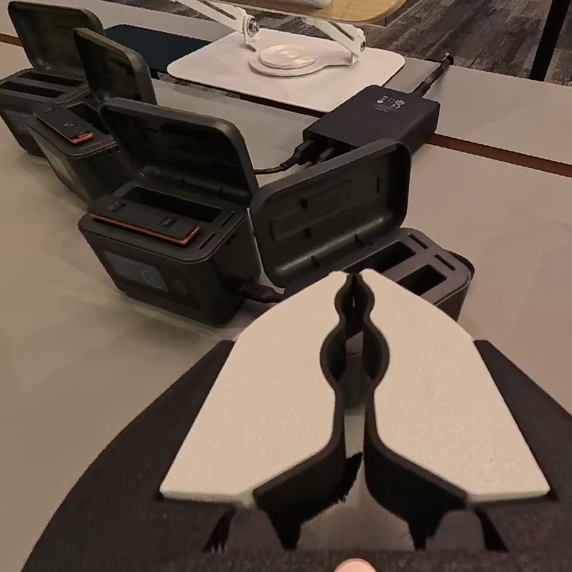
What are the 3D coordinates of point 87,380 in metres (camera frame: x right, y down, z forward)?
(-0.092, 0.047, 0.217)

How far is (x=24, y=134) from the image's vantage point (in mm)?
355

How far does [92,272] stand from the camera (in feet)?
0.887

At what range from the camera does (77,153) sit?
266 mm

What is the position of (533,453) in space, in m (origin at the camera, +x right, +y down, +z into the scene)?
(0.043, 0.029, 0.062)

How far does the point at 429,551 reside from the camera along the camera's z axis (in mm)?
50

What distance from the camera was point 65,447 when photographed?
0.194 metres

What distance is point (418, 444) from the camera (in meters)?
0.067

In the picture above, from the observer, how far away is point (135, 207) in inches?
8.45

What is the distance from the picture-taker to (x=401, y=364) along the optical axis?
85 millimetres

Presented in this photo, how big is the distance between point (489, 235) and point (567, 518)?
9.06 inches

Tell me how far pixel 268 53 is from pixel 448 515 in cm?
49.8

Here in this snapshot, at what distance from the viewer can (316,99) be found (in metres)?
0.398

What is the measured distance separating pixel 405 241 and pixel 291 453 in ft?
0.447

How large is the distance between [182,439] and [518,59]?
2.750 metres

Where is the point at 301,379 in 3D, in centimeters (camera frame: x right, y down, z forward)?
(0.5, 2.0, 8.4)
